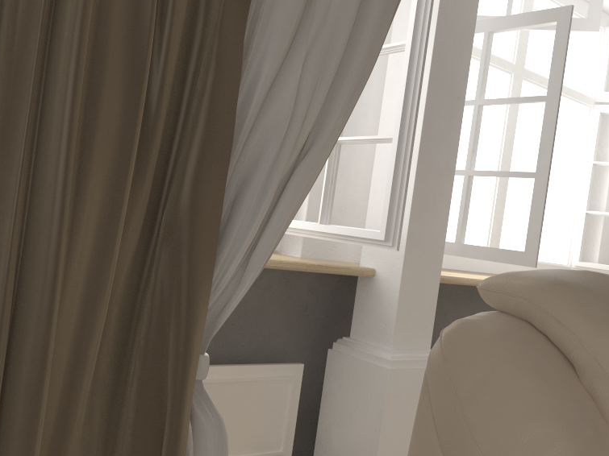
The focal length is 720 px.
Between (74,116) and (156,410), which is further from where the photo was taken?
(156,410)

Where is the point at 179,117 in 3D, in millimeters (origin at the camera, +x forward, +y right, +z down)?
(1409, -246, -218)

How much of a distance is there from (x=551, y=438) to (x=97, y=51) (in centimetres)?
96

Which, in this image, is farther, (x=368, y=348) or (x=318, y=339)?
(x=318, y=339)

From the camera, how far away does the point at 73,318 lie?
4.02 feet

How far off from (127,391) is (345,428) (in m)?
1.18

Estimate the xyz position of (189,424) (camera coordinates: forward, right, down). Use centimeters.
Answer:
(144, -23, 40)

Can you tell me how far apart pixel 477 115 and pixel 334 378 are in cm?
113

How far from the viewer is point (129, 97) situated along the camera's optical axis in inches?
49.1

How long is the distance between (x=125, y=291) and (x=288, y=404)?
1.20 metres

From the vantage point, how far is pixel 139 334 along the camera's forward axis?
1399 mm

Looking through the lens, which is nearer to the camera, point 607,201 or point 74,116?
point 74,116

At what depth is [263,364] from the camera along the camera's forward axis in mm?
2359

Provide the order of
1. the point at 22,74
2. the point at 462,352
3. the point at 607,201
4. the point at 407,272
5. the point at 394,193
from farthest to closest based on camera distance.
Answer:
the point at 607,201, the point at 407,272, the point at 394,193, the point at 462,352, the point at 22,74

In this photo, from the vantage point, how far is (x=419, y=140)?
7.76 feet

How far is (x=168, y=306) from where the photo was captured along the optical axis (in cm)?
136

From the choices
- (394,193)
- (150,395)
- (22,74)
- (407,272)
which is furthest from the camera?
(407,272)

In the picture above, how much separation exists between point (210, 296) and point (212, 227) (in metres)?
0.17

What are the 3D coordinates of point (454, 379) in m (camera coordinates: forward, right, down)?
(1.26, 0.26, 0.27)

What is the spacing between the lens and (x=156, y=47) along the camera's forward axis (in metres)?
1.29

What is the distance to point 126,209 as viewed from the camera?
1.27m

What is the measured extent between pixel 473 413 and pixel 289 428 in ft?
4.41

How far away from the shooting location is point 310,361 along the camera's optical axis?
2630mm
